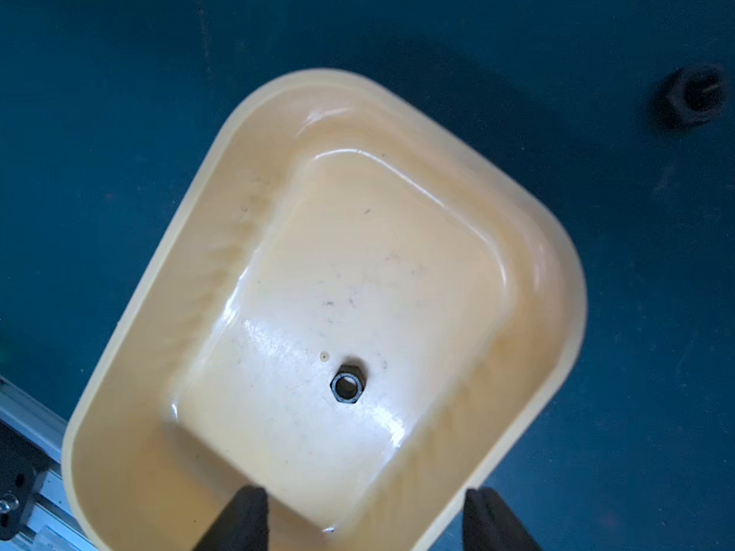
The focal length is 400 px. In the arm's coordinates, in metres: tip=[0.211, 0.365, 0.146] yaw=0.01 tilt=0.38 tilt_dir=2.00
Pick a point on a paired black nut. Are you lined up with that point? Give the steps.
Paired black nut: at (692, 96)
Spot straight below the gripper: (388, 358)
Offset right in the image ≈ 0.139 m
Offset up in the image ≈ 0.126 m
Image right, in the arm's axes = (cos(yaw), sin(yaw)) = (cos(0.01), sin(0.01)) = (1.000, 0.010)
Image up, in the arm's axes = (-sin(yaw), cos(yaw)) = (-0.010, 1.000)
Move = offset right × image right + offset up × image up = 0.139 × (1.000, 0.010) + 0.126 × (-0.010, 1.000) = (0.138, 0.127) m
Goal = tip + move = (0.211, 0.365) + (0.138, 0.127) = (0.349, 0.492) m
Length of the move = √(0.138² + 0.127²) = 0.188 m
Lined up (within 0.02 m)? 0.188 ≥ 0.02, so no
